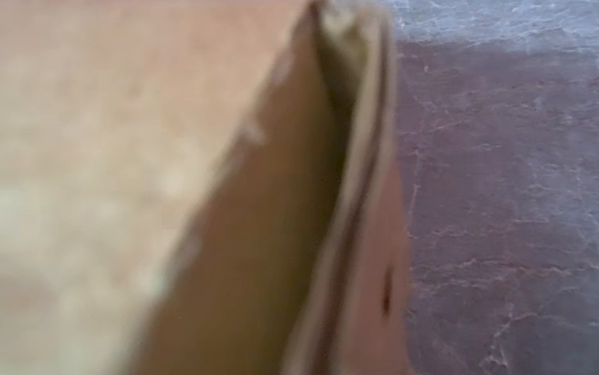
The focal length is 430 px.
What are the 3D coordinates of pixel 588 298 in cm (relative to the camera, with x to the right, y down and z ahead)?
(11.2, 4.0, 15.7)

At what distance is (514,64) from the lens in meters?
0.211

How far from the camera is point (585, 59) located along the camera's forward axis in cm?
20.0

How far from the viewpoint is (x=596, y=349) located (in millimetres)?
150

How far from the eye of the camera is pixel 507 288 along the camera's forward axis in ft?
0.552

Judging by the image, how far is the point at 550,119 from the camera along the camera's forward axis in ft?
0.631

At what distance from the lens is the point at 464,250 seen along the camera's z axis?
0.590 feet

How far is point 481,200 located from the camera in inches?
7.34

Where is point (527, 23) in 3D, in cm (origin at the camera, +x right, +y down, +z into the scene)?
(12.6, -8.5, 22.0)

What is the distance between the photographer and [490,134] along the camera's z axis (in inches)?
7.83

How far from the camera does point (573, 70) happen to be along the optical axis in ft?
0.654

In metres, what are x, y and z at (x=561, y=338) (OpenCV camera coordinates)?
(0.099, 0.053, 0.155)
